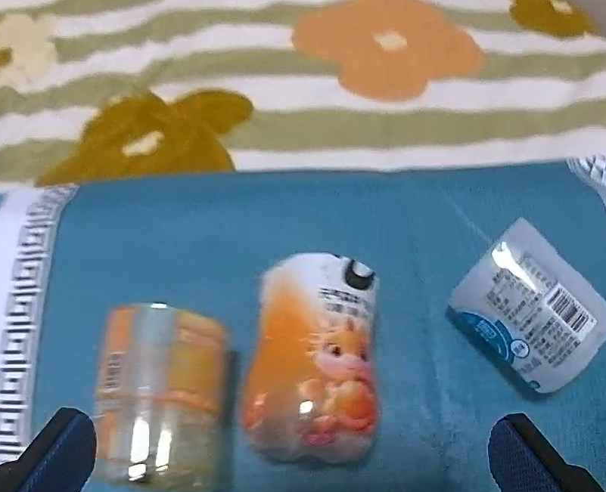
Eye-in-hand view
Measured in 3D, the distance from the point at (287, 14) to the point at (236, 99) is 217 mm.
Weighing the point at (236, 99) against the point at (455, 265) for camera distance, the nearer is the point at (455, 265).
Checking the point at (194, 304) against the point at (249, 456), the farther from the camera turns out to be the point at (194, 304).
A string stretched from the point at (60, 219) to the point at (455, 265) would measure 259 mm.
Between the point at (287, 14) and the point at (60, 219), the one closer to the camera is the point at (60, 219).
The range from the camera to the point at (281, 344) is 193 mm.
